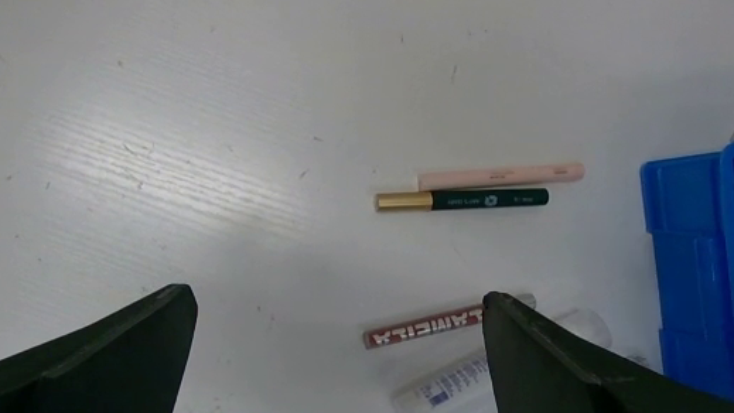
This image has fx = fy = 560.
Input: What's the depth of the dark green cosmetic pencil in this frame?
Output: About 39.5 centimetres from the camera.
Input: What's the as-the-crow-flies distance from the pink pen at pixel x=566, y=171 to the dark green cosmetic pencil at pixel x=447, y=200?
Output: Looks like 9.9 centimetres.
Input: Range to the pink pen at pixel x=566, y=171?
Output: It's 41.8 centimetres away.
